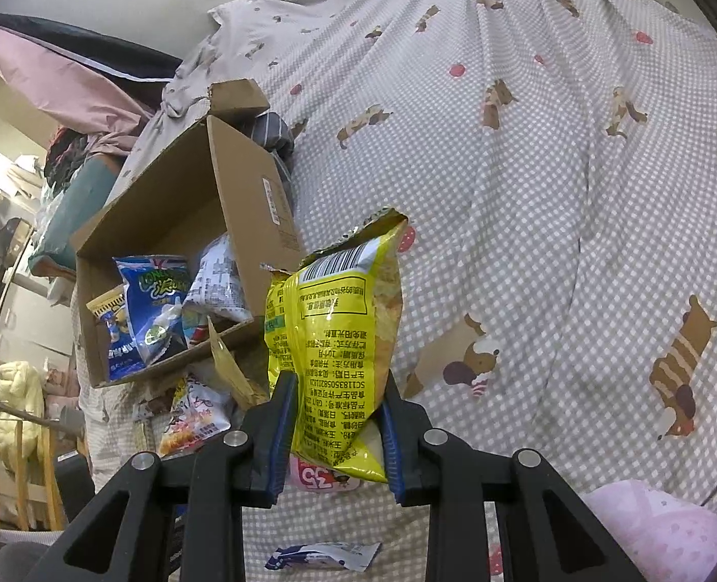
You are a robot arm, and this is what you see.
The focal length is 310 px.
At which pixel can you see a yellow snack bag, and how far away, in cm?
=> [342, 343], 9.7 cm
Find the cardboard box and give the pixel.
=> [245, 199]
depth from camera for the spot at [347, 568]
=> roughly 14.8 cm
